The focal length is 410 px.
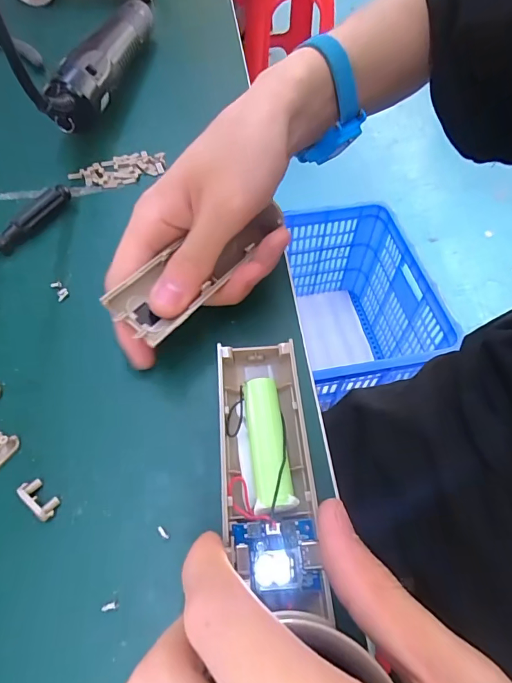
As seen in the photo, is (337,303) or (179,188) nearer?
(179,188)

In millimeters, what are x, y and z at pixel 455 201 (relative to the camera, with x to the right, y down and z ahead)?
(646, -456, 1309)

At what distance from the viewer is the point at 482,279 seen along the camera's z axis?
1.159 m

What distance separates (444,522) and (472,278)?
102.8cm

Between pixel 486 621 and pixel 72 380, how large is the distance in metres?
0.298

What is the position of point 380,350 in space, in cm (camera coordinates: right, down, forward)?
(31.2, 2.1, 102.9)

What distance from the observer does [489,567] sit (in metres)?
0.289

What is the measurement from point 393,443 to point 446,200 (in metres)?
1.219

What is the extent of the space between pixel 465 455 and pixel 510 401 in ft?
0.178

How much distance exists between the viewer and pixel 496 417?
1.062 ft

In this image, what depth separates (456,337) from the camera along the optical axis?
2.360 ft

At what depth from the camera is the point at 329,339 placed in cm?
108.6

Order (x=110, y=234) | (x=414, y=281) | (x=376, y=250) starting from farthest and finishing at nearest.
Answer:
1. (x=376, y=250)
2. (x=414, y=281)
3. (x=110, y=234)

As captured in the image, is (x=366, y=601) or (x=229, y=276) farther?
(x=229, y=276)

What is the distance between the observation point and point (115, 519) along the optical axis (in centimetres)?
17.5

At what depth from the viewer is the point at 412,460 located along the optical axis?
13.29 inches

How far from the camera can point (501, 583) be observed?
0.282 m

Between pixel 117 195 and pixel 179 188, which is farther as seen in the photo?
pixel 117 195

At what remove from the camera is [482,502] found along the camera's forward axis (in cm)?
30.9

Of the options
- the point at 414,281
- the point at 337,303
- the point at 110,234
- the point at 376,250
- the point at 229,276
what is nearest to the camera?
the point at 229,276

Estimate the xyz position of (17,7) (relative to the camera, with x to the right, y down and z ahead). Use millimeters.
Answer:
(-270, -379, 439)

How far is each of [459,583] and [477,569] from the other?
1.6cm

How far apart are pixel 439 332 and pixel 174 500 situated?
70.2cm
